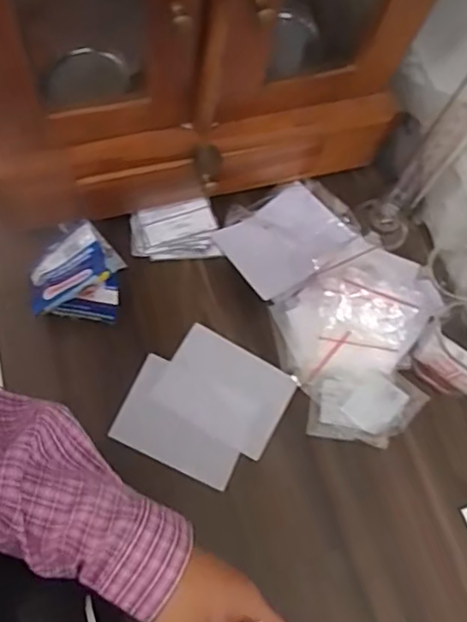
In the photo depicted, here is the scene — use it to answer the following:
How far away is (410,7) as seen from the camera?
0.44 meters

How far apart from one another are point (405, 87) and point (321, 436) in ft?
1.10

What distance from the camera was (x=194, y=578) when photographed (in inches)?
13.99

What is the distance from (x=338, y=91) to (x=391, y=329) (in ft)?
0.72

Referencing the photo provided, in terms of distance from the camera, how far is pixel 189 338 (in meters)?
0.56

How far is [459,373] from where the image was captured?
534mm

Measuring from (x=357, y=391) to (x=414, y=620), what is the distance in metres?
0.18

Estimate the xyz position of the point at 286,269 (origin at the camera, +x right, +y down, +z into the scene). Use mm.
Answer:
(48, -42, 572)

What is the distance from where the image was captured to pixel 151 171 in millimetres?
517

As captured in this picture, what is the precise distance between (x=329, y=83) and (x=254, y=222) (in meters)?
0.15

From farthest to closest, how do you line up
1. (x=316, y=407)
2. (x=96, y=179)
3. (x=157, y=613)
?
(x=316, y=407)
(x=96, y=179)
(x=157, y=613)

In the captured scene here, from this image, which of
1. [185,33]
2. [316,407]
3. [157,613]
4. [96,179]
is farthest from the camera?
[316,407]

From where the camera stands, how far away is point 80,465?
0.38 m

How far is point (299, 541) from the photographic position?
54.6cm

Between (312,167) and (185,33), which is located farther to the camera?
(312,167)

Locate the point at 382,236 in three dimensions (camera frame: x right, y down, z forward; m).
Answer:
(0.151, -0.080, 0.632)

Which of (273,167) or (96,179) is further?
(273,167)

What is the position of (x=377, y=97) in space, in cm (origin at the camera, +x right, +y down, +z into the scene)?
(12.9, -19.6, 54.8)

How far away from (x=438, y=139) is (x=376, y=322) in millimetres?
169

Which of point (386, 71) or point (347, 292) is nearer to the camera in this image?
point (386, 71)

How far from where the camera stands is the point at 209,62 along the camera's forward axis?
0.42m

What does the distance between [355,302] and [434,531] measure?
0.673ft

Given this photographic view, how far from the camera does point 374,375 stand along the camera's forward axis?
22.30 inches
